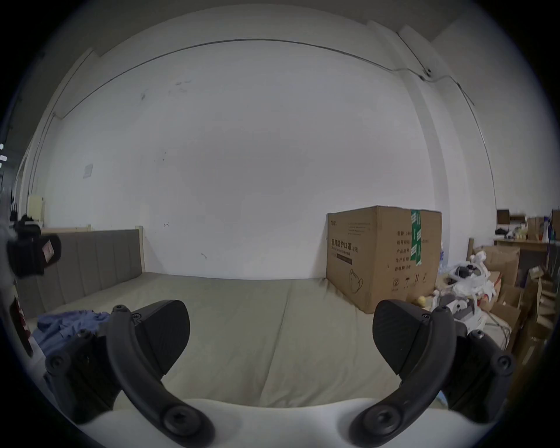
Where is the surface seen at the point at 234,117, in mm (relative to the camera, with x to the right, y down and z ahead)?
(-384, -897, 1172)

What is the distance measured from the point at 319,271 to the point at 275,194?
26.63 inches

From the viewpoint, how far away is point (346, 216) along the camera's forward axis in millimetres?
933

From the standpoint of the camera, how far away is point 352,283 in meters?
0.81

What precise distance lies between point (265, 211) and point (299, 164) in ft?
1.48

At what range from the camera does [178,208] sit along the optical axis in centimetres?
113.2

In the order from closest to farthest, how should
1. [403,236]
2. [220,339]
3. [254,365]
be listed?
[254,365]
[220,339]
[403,236]

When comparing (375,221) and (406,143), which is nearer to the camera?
(375,221)

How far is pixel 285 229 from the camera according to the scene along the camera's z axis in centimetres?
121.3

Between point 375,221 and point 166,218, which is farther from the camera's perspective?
point 166,218

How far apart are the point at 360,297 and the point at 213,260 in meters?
1.01

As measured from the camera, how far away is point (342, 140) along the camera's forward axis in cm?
125.0

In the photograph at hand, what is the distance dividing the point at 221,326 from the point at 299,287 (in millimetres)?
587

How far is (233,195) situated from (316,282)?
0.87 meters

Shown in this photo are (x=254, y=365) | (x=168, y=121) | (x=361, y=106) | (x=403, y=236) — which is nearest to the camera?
(x=254, y=365)

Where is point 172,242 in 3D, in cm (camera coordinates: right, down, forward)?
(-84.7, 14.5, 112.3)

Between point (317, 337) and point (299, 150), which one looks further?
point (299, 150)

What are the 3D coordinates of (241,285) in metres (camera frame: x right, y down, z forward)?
(-0.255, 0.403, 1.024)

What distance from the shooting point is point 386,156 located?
4.199 ft

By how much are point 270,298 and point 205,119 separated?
4.791 feet

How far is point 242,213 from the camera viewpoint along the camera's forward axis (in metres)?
1.18

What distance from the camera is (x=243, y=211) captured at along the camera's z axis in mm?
1185

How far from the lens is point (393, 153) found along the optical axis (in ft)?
4.22
